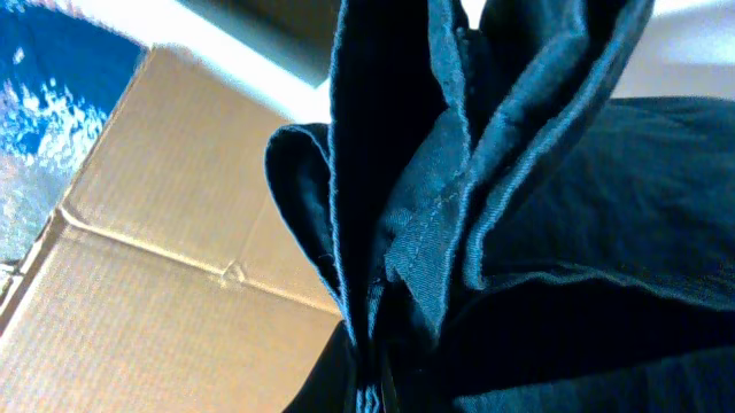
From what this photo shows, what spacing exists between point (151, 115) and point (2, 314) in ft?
0.778

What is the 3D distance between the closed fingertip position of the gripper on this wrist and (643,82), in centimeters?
29.1

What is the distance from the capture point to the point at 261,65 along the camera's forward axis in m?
0.465

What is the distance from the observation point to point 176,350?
1.349ft

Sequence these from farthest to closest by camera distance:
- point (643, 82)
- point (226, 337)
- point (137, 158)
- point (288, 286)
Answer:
point (288, 286)
point (226, 337)
point (137, 158)
point (643, 82)

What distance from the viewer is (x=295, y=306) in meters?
0.472

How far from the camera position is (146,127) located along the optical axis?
0.405 metres

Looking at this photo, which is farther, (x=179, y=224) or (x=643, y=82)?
(x=179, y=224)

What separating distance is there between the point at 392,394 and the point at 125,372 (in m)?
0.448

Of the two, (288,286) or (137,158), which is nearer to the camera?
(137,158)

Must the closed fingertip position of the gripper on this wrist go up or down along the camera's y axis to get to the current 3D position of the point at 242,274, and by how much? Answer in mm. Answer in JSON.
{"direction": "down", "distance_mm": 47}

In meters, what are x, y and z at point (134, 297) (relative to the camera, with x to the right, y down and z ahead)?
(-0.252, 0.097, 0.395)

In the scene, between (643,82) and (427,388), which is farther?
(643,82)

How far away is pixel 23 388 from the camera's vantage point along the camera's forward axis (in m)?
0.361

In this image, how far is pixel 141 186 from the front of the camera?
0.399 meters

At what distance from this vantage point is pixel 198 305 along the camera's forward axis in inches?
16.56

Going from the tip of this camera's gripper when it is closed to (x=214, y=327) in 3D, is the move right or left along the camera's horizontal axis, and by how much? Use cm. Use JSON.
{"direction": "left", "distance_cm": 18.0}

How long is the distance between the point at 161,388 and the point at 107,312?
4.01 inches

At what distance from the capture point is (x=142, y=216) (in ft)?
1.306

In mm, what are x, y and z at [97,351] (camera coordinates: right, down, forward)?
(-284, 150, 382)

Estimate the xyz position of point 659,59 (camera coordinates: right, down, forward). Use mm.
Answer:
(194, -100, 248)

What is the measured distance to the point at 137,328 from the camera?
396mm

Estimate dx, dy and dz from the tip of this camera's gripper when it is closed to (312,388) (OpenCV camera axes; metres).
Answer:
(-0.009, -0.003, -0.033)

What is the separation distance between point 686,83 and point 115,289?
0.534m

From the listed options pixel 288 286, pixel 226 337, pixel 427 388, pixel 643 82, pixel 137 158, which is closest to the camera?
pixel 427 388

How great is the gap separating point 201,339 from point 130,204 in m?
0.168

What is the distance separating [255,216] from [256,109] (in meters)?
0.134
